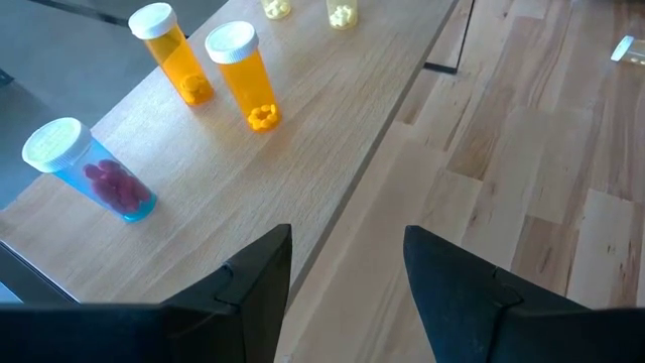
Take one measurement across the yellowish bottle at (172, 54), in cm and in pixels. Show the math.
Physical size ~ 2.2 cm
Edge pixels: (157, 62), (190, 46)
Apparent size = sqrt((190 - 157)**2 + (62 - 46)**2) = 37 px
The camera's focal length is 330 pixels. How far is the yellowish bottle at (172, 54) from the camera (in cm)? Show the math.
Distance = focal length * physical size / apparent size = 330 * 2.2 / 37 = 19.6 cm
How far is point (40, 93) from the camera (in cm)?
202.0
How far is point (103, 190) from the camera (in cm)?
16.1
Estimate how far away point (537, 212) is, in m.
0.302
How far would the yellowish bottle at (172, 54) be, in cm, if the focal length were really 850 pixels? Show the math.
Distance = focal length * physical size / apparent size = 850 * 2.2 / 37 = 50.5 cm
